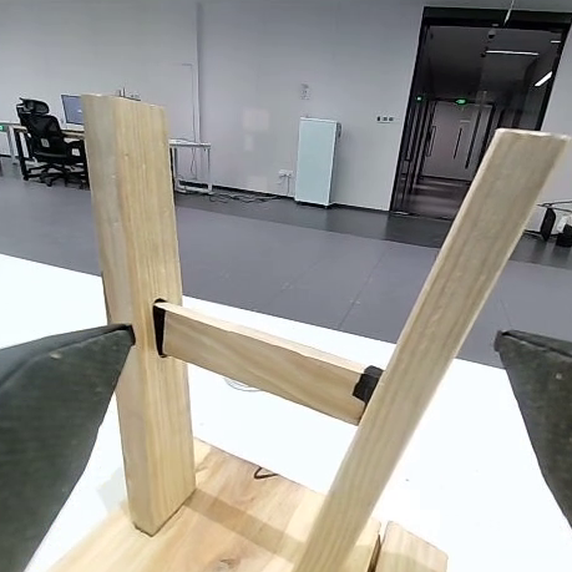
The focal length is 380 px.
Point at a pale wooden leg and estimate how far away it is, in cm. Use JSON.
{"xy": [125, 131], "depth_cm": 16.2}
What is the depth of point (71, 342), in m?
0.073
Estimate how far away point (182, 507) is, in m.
0.214
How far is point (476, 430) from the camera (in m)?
0.338
